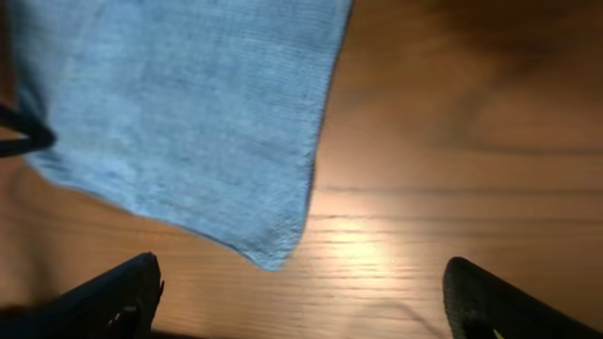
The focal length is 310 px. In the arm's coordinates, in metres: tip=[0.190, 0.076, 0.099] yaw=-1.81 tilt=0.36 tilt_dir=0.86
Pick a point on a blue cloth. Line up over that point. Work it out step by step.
Blue cloth: pixel (174, 86)
Spot straight below the gripper: (355, 179)
Offset right in the image ~ -0.135 m
Offset up in the image ~ 0.058 m
Image right, in the arm's axes = (cos(yaw), sin(yaw)) = (cos(-1.81), sin(-1.81)) = (-0.237, -0.972)
Image up, in the arm's axes = (-sin(yaw), cos(yaw)) = (0.972, -0.237)
Move = offset right * image right + offset up * image up = -0.135 * (-0.237, -0.972) + 0.058 * (0.972, -0.237) = (0.088, 0.117) m
Target = tip + move = (0.190, 0.076) + (0.088, 0.117) = (0.278, 0.193) m
Length of the move = sqrt(0.088**2 + 0.117**2) = 0.146 m
Already lined up (within 0.02 m)? 0.146 >= 0.02, so no
